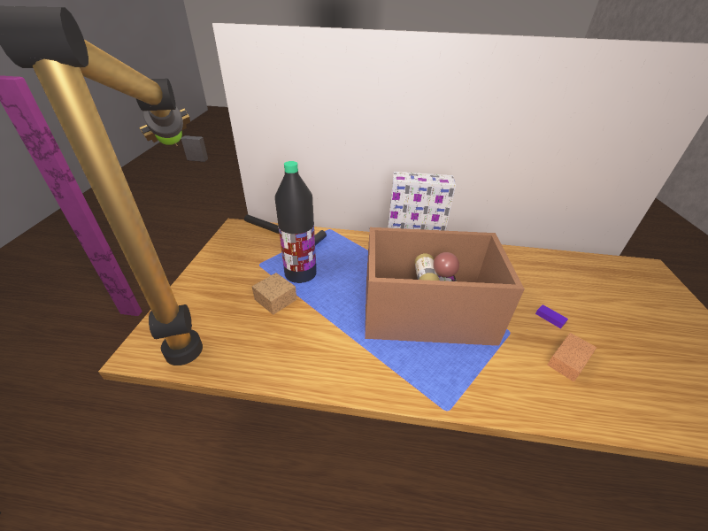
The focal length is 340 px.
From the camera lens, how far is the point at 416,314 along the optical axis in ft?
2.343

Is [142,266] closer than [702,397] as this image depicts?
Yes

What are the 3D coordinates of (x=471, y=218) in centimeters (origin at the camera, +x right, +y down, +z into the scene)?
(42.3, -17.1, 123.3)

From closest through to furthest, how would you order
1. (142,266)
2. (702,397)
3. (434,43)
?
(142,266) < (702,397) < (434,43)

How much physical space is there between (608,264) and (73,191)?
1897 mm

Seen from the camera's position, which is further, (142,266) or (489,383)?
(489,383)

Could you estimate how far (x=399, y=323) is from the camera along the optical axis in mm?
733

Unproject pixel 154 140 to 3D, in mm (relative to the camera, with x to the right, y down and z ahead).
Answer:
(-532, -334, 911)

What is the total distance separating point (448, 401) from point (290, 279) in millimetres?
487

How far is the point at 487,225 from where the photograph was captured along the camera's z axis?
48.89 inches

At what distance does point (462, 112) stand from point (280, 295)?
2.487 feet

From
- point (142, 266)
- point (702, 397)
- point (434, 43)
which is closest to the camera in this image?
point (142, 266)

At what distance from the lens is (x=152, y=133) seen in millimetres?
845

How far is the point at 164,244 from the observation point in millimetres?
2269

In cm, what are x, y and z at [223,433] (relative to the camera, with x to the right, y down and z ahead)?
(-49.9, 64.1, 130.8)

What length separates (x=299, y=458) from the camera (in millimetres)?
1242

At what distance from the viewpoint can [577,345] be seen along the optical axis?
728mm

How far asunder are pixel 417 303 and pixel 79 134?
59.2 cm

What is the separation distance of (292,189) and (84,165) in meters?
0.382

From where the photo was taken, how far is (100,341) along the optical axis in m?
1.634

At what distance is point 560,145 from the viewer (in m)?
1.045

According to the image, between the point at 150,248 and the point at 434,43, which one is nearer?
the point at 150,248

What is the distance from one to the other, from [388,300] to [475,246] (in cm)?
28.5
